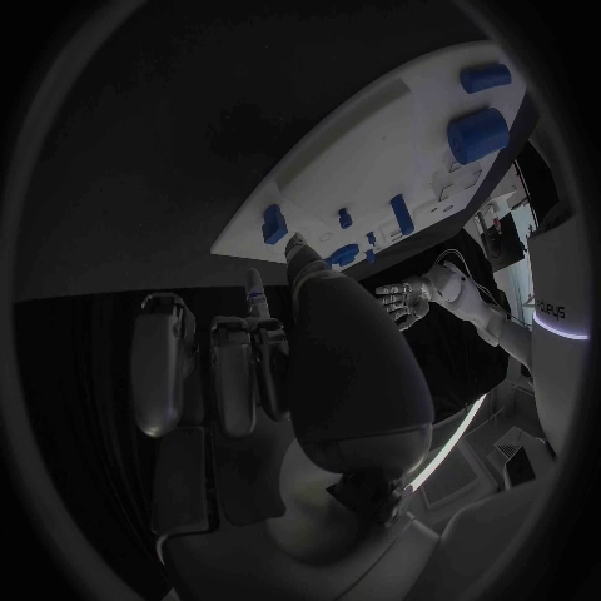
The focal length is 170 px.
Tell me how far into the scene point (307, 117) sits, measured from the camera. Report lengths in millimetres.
86 mm
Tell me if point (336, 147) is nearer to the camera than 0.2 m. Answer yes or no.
Yes
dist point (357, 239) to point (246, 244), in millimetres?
197 mm
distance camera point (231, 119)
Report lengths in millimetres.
73 mm
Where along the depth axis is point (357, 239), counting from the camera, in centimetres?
29 cm
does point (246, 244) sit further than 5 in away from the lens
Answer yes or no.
Yes
